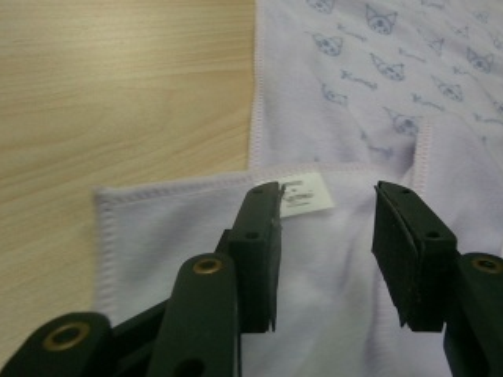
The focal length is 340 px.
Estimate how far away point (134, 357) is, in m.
0.060
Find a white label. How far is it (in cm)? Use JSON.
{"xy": [304, 193], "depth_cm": 16.1}
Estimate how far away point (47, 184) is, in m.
0.126
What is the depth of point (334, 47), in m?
0.246
